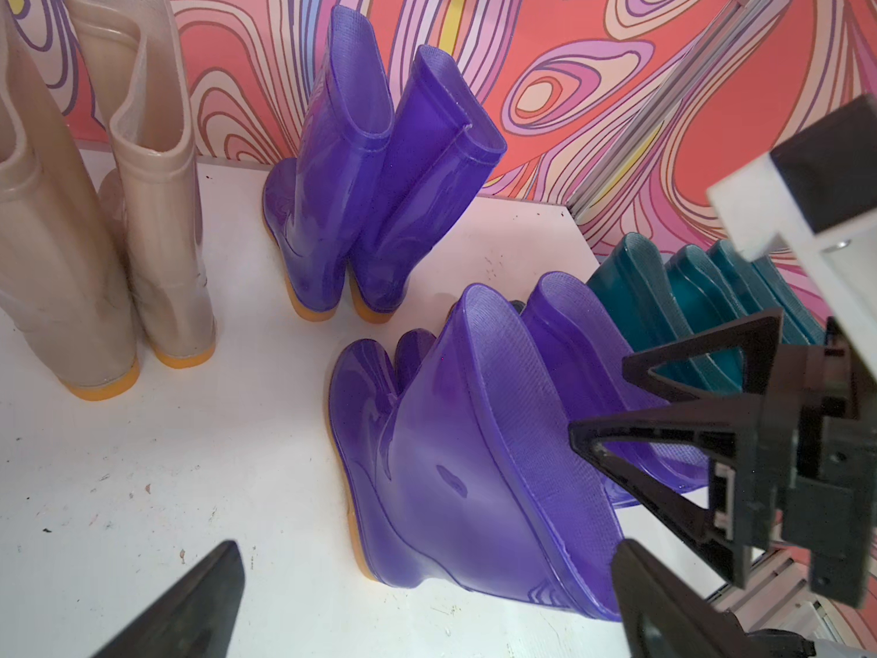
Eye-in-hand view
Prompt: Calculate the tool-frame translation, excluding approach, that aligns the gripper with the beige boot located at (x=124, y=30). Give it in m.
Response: left: 0.181, up: 0.139

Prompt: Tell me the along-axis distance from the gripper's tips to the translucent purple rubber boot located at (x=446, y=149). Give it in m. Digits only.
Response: 0.320

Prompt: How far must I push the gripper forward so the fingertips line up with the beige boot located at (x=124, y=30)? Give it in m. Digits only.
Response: 0.225

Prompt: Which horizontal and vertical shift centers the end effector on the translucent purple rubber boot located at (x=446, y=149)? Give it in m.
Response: right: 0.017, up: 0.076

